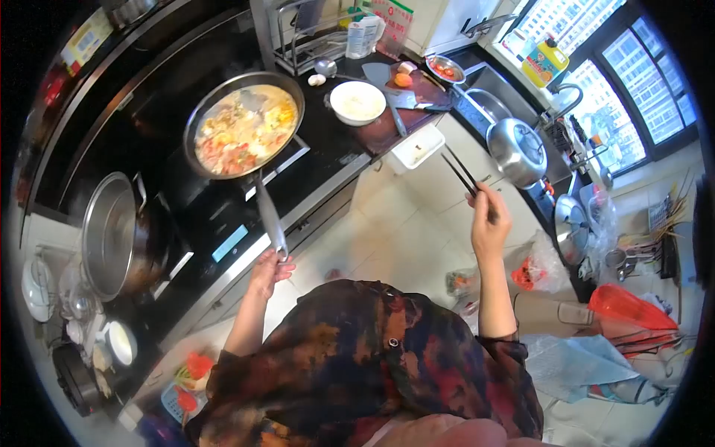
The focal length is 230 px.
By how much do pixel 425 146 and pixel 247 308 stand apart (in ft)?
2.558

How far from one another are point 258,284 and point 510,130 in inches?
35.43

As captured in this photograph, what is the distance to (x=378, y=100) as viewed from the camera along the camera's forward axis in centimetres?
56.9

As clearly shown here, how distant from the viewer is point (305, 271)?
4.089 feet

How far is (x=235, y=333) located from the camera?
1.208ft

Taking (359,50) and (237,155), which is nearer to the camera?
(237,155)

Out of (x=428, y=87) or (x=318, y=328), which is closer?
(x=318, y=328)

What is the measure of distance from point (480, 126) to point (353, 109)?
0.486 metres

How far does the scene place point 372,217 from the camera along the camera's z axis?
52.81 inches

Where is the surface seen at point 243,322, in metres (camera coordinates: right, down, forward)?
(-0.230, 0.177, 0.383)

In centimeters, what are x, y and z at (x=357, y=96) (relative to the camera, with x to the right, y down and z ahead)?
(-0.8, -38.1, 56.1)

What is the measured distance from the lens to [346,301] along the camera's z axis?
30.9cm

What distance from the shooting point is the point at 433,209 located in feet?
4.550

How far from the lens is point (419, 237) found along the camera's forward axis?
4.449ft

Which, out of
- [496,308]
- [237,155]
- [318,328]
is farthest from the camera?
[237,155]

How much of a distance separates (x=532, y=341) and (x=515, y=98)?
1.100m

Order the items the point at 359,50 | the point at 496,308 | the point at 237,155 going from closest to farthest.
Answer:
the point at 496,308
the point at 237,155
the point at 359,50

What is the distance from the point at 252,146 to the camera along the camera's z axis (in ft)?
1.570

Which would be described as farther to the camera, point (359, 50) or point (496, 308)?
point (359, 50)

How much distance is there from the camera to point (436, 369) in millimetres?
226

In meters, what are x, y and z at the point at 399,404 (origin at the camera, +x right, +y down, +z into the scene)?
(0.037, 0.164, 0.171)

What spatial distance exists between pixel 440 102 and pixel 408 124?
18.1cm

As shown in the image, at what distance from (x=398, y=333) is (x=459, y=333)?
91 mm
